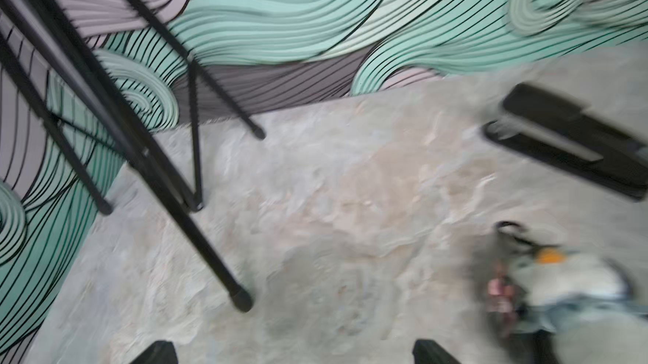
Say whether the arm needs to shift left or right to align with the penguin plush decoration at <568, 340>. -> right
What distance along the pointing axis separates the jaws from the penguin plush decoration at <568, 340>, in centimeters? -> 6.7
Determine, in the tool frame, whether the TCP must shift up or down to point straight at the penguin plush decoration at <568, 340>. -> down
